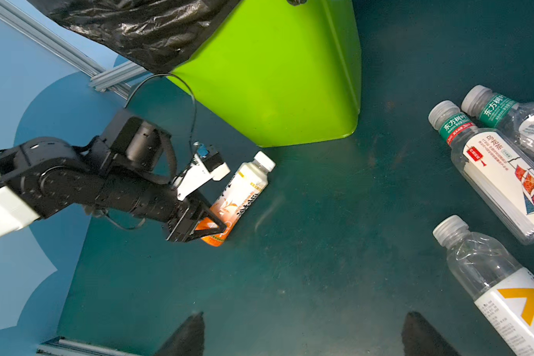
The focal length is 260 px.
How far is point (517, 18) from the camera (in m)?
0.423
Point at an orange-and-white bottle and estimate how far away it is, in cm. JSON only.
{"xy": [248, 183], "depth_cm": 48.9}
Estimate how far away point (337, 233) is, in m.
0.434
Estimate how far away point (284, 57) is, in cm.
30.7
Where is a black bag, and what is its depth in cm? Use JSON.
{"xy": [150, 10], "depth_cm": 24.4}
